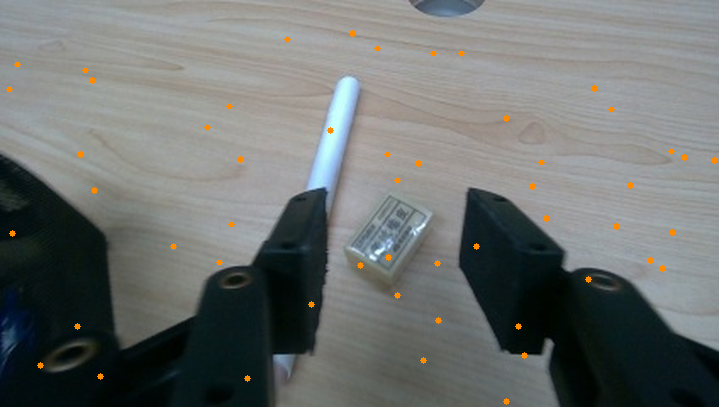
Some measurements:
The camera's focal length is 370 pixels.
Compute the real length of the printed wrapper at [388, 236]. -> 3.3 cm
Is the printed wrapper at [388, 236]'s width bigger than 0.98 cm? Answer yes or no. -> yes
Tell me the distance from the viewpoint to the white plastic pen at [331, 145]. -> 17.1 cm
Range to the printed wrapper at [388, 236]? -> 14.3 cm
